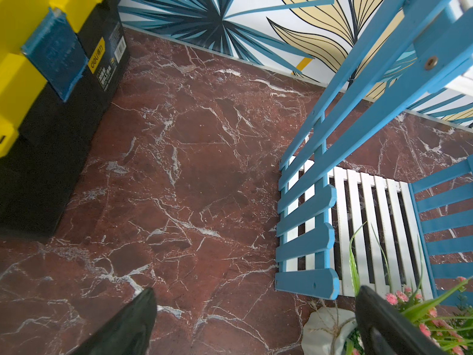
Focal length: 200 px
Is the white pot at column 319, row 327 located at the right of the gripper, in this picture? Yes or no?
yes
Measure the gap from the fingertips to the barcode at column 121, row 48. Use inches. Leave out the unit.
16.8
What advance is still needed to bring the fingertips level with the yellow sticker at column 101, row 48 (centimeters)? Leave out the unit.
27.8
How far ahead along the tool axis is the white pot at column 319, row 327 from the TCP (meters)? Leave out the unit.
0.092
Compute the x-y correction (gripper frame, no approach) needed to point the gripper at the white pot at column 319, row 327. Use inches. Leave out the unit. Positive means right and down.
3.3, 7.5
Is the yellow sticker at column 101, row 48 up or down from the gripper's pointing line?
up
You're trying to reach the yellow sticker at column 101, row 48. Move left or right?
left
